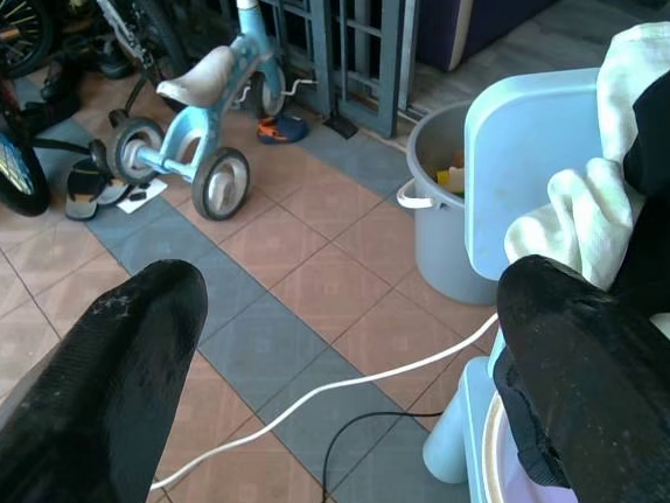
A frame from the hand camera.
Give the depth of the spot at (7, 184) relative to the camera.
Maybe 99.7cm.
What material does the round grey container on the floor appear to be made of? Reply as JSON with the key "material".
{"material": "plastic"}
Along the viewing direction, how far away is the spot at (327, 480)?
Roughly 77.2cm from the viewpoint.
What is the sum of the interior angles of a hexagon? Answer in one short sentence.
The interior angles of a hexagon add up to 720 degrees.
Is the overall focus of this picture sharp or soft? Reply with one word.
Soft
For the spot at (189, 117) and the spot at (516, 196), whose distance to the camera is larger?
My answer is the spot at (189, 117).
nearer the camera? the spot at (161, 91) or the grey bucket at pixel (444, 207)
Going with the grey bucket at pixel (444, 207).
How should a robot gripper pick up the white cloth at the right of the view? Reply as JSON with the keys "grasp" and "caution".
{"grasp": "pinch a loose fold of the fabric and lift slowly", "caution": "avoid snagging it on the light blue lid or tray beside it"}
